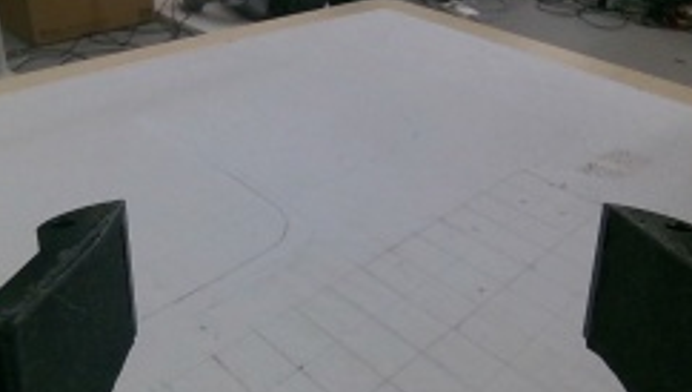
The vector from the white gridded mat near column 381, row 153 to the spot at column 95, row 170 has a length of 16 cm.
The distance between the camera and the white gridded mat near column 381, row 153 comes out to 36 cm.
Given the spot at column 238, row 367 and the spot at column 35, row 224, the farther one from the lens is the spot at column 35, row 224.
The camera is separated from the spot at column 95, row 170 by 31 cm.
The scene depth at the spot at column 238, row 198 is 30 cm.
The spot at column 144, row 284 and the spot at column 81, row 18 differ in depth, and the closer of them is the spot at column 144, row 284.
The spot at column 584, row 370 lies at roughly 23 cm from the camera.
